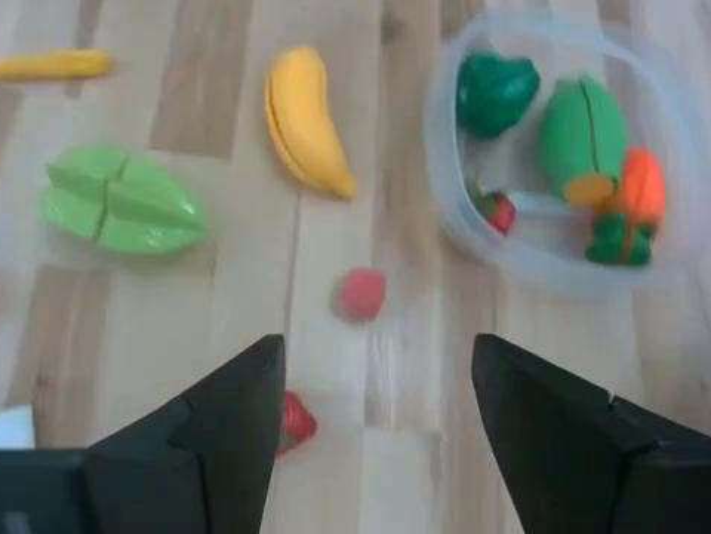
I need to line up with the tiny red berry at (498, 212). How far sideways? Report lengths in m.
0.079 m right
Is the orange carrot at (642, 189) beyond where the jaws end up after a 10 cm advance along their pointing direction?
yes
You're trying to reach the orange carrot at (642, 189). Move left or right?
right
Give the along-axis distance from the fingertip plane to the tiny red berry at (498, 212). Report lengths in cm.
16.5 cm
